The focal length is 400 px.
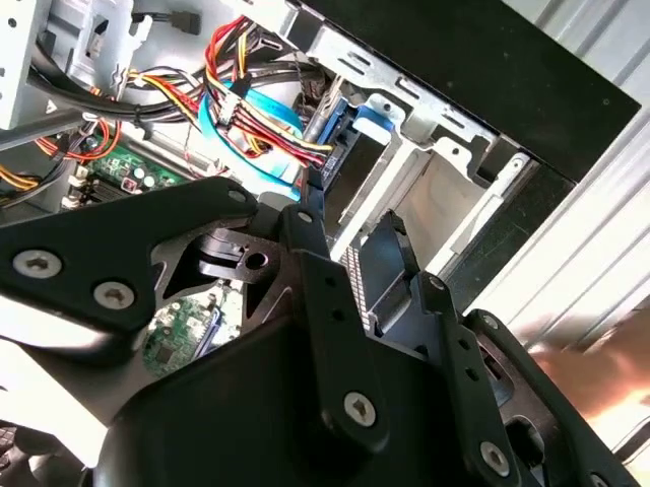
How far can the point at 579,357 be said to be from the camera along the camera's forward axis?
39.0 centimetres

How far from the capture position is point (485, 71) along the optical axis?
146 millimetres

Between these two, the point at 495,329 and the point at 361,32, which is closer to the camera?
the point at 495,329

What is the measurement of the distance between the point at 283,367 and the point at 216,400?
0.049ft

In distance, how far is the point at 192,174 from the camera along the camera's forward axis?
33.5 cm

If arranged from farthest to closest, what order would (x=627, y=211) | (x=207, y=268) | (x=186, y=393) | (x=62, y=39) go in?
(x=627, y=211), (x=62, y=39), (x=207, y=268), (x=186, y=393)

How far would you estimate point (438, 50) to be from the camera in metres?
0.143

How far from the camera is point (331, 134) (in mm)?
180

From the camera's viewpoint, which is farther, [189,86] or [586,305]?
[586,305]

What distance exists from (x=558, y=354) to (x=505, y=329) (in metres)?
0.339

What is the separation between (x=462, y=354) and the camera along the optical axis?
0.294 ft

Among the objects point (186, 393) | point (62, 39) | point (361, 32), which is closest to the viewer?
point (186, 393)

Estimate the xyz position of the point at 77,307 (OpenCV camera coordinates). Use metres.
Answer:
(-0.038, 0.010, 0.061)

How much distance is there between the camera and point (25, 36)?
0.501 ft

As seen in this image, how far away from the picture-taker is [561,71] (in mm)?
145

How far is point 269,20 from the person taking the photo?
0.144m

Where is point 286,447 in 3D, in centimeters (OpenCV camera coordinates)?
(-0.6, 3.2, 6.1)

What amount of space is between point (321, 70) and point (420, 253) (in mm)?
133

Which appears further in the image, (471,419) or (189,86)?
(189,86)

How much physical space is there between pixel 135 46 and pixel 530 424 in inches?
10.94

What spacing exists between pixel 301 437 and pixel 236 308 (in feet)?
1.083

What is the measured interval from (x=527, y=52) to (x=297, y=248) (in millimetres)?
114

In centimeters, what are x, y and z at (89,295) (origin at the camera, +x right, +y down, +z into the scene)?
(-3.7, 0.9, 6.4)
